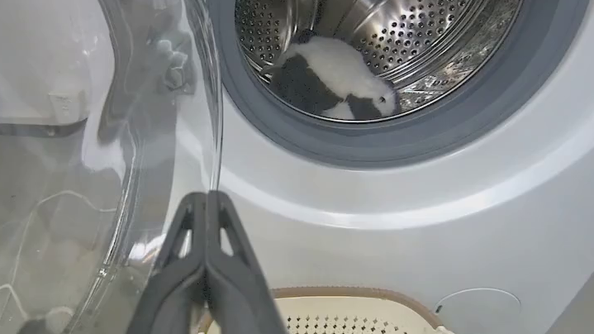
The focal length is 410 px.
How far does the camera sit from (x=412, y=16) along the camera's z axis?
725 millimetres

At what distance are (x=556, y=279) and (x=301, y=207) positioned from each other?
33.6 centimetres

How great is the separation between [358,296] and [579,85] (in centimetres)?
33.3

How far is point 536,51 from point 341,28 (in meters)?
0.402

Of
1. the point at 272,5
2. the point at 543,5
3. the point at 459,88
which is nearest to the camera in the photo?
the point at 543,5

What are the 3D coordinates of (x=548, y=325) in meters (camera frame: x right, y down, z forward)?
(0.349, 0.223, 0.630)

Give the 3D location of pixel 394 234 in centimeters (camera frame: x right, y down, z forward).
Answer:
(11.7, 8.5, 53.4)

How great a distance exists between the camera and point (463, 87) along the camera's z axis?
0.506 m

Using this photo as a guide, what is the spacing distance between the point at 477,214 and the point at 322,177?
0.590 feet

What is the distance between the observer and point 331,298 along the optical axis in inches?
21.74

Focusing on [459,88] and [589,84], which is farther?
[459,88]

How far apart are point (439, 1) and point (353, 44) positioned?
14.7 centimetres

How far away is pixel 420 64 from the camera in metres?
0.727

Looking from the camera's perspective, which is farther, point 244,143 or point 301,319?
point 301,319

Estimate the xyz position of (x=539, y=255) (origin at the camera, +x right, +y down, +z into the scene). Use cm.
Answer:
(29.0, 10.8, 54.8)

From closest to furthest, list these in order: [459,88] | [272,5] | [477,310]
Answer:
[459,88] < [477,310] < [272,5]

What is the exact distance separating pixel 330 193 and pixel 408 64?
1.081 feet

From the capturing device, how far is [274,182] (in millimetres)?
513

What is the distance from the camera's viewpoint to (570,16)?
40.3cm

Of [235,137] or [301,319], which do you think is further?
[301,319]

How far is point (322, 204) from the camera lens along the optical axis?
0.530m

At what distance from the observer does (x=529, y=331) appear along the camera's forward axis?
0.641 metres

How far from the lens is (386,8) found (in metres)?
0.737
